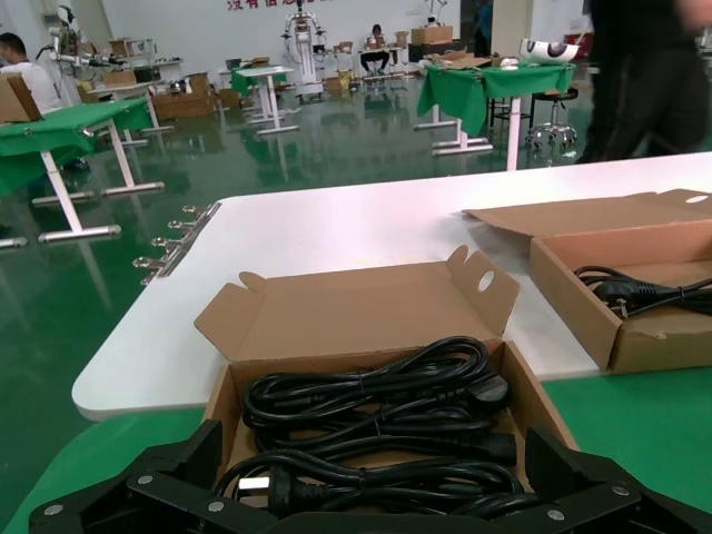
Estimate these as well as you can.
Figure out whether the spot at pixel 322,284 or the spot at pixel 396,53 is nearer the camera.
The closer one is the spot at pixel 322,284.

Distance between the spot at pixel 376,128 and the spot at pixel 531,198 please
They're about 4.33 m apart.

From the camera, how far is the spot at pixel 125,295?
Somewhere near 2.20 m.

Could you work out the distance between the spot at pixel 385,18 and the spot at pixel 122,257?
~5.40 m

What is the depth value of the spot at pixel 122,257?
2.61 m, roughly.

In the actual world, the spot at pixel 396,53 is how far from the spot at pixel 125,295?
roughly 5.51 m

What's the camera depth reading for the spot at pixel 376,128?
Roughly 4.86 m from the viewpoint.

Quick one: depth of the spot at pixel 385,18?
Depth: 6.27 m.

